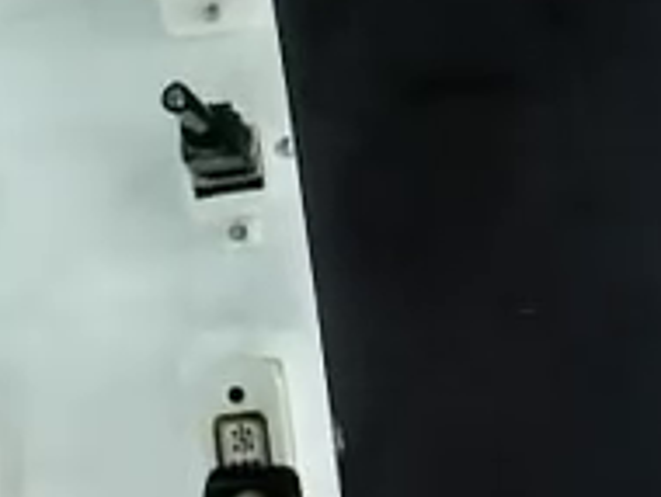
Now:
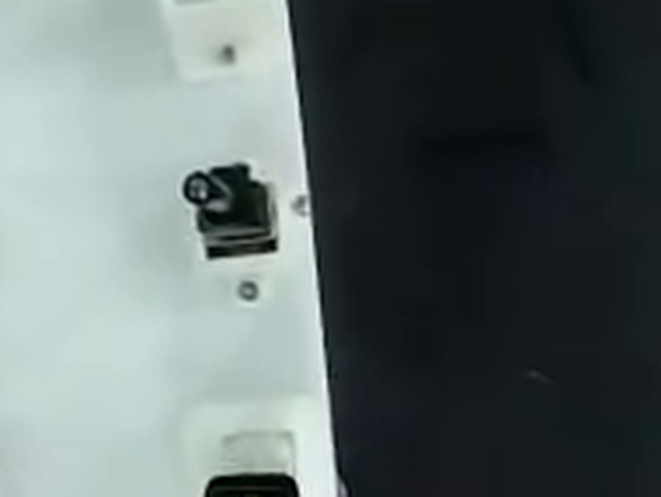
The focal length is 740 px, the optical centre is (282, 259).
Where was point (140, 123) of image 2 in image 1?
[131, 79]
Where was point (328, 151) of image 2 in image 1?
[311, 97]
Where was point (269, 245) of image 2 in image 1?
[256, 182]
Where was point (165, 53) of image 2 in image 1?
[152, 11]
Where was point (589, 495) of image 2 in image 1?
[587, 429]
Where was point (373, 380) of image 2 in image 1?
[365, 318]
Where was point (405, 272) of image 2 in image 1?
[392, 212]
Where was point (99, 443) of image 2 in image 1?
[97, 388]
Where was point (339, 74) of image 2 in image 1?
[320, 27]
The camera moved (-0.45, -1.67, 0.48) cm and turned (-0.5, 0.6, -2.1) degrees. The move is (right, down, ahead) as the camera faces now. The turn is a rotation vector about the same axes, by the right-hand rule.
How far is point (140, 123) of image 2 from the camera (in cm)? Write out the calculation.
Match in image 1: (131, 79)
Lens distortion: too large to triangulate
Estimated depth ~ 18.9 cm
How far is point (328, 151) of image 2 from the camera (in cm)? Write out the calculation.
Match in image 1: (311, 97)
Lens distortion: small
With the camera's turn undone = (311, 97) rotated by (0.5, -0.6, 2.1) degrees = (309, 91)
Parallax in y = 91 - 151 = -60 px
Pixels from centre = 91 - 259 = -168 px
Depth = (focal length * move down - pixels from centre * move ahead) / parallax = (740 * (-1.67) - (-168) * 0.48) / (-60) = (-1235.8 - (-80.64)) / (-60) = -1155.16 / (-60) = 19.3 cm
